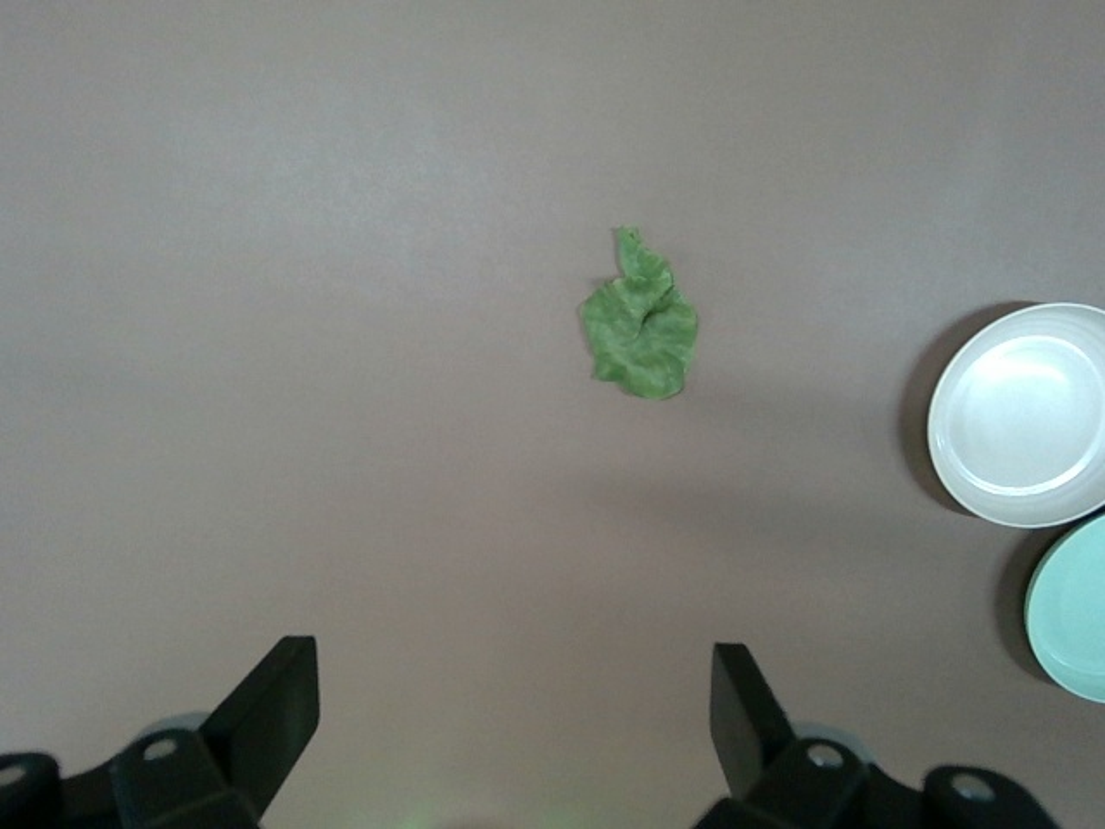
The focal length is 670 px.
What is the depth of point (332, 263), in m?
0.583
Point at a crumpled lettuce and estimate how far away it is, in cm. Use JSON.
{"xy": [639, 325], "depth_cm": 57.4}
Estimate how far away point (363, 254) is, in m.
0.581
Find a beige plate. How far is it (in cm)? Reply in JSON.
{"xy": [1022, 415], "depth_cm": 58.6}
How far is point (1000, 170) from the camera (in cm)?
55.7
